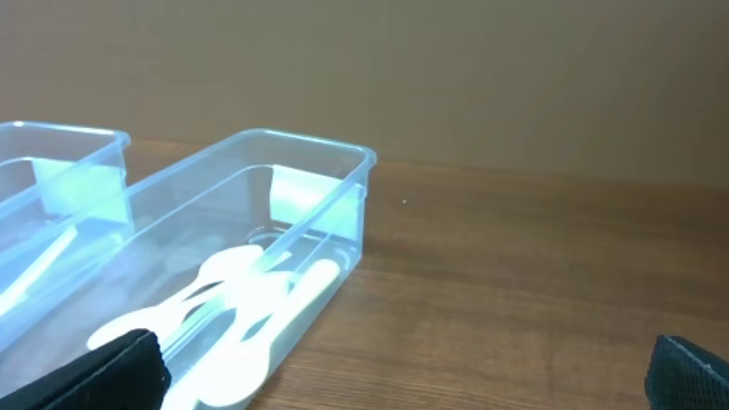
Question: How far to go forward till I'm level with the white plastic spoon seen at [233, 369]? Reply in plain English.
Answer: About 14 cm along the axis.

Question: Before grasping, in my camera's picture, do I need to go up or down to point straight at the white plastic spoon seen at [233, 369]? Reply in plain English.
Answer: Down, in its own frame.

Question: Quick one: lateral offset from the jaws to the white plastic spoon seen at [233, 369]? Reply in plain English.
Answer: Maybe 10 cm left.

